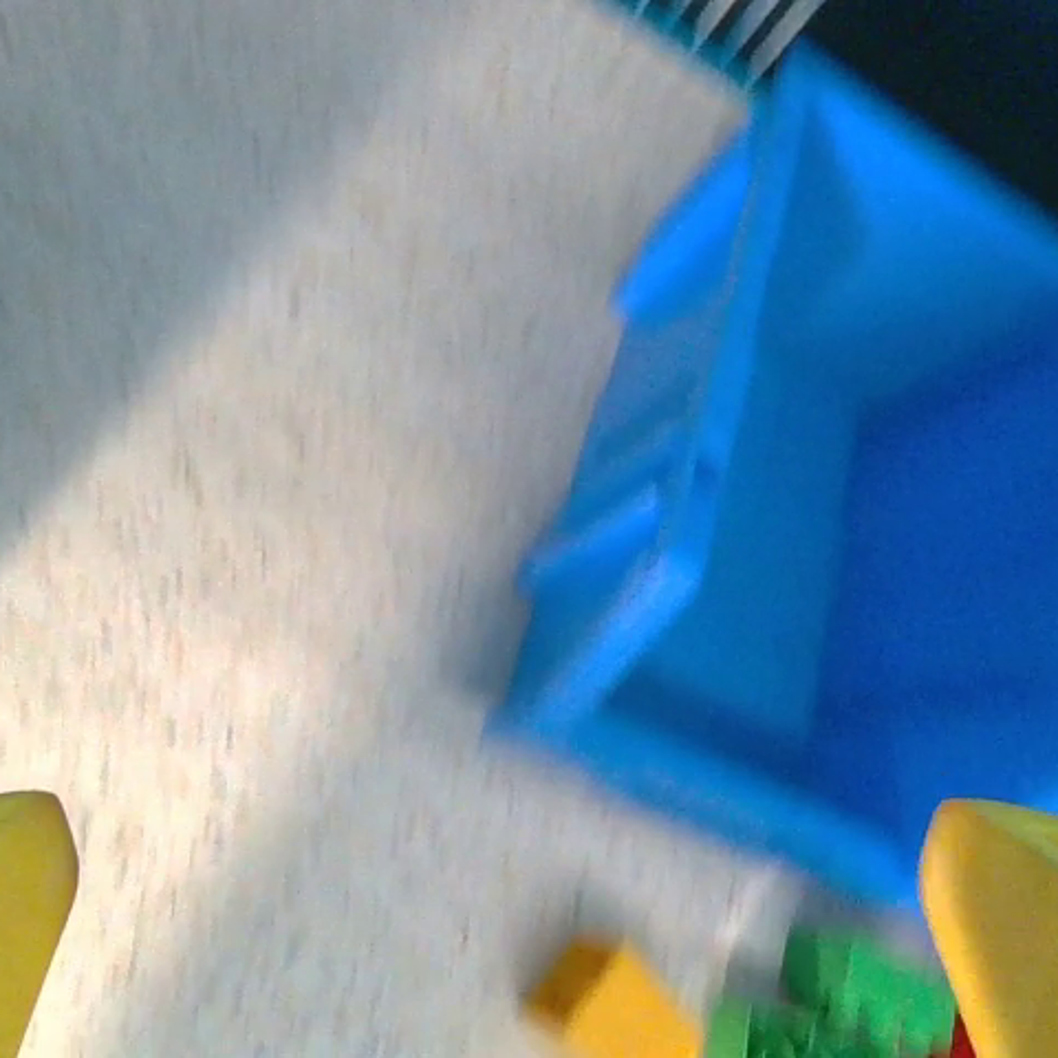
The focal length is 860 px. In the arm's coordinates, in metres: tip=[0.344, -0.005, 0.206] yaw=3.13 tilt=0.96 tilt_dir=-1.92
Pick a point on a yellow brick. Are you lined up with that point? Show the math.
Yellow brick: pixel (602, 1003)
Where the gripper would land if lowered straight down: (222, 877)
Offset right in the picture ≈ 0.106 m
Offset up in the picture ≈ -0.034 m
Picture right, in the arm's axes = (cos(yaw), sin(yaw)) = (cos(3.13), sin(3.13)) = (-1.000, 0.012)
Picture up, in the arm's axes = (-sin(yaw), cos(yaw)) = (-0.012, -1.000)
Move = offset right × picture right + offset up × picture up = 0.106 × (-1.000, 0.012) + (-0.034) × (-0.012, -1.000) = (-0.106, 0.035) m
Target = tip + move = (0.344, -0.005) + (-0.106, 0.035) = (0.238, 0.030) m
Length of the move = √((-0.106)² + 0.035²) = 0.112 m
Lined up (within 0.02 m)? 0.112 ≥ 0.02, so no
